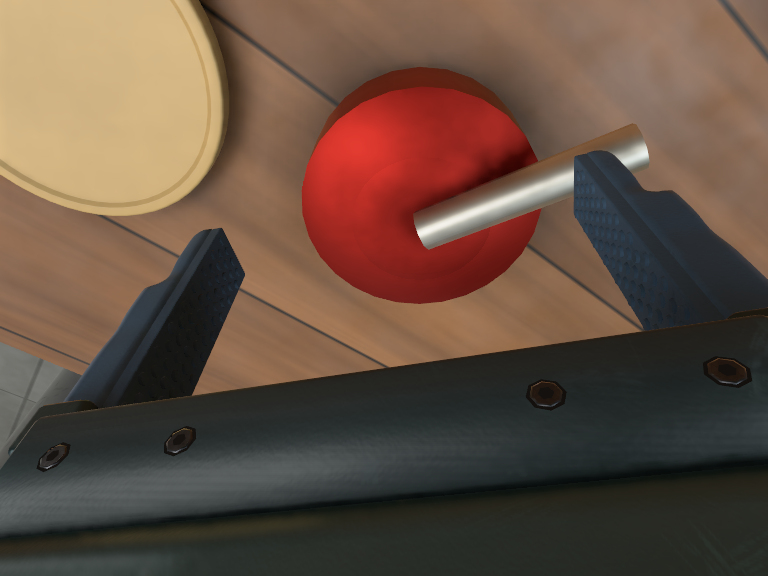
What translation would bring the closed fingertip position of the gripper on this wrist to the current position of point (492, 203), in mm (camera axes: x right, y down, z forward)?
(35, -8, 16)

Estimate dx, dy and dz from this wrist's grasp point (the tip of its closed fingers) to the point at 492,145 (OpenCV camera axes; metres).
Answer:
(0.037, -0.031, 0.022)

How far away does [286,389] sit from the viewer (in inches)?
2.74

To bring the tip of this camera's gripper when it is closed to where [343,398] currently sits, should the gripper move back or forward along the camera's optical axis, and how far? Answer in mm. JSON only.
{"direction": "back", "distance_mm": 85}

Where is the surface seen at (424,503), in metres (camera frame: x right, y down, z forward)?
(0.004, 0.024, 0.052)

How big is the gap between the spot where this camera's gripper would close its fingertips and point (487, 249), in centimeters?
6.0

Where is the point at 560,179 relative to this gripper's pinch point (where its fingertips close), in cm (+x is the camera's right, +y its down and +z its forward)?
(5.7, -1.5, 0.8)

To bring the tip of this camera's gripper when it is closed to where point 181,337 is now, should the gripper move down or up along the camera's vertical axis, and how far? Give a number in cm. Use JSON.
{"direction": "down", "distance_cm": 3.5}

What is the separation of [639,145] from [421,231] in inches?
3.03

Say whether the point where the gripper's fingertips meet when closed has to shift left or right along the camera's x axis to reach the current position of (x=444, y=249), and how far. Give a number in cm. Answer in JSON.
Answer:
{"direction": "right", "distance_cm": 2.2}

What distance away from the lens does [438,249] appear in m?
0.195

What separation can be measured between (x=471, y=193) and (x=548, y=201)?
2.7 centimetres

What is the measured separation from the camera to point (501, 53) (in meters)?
0.191

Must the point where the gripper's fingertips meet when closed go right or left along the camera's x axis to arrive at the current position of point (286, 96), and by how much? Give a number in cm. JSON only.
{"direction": "left", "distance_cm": 4.6}

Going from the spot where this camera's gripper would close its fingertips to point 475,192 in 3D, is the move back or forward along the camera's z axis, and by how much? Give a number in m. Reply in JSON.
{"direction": "forward", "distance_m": 0.020}

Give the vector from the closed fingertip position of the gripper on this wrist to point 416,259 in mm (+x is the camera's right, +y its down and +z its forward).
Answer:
(10, 10, 47)

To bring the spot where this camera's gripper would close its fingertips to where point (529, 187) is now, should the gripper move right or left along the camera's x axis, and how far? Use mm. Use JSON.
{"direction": "right", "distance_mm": 47}

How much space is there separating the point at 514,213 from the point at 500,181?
1.3 cm

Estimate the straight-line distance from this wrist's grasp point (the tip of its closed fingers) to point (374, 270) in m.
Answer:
0.055

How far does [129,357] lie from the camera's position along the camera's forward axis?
10.7 centimetres
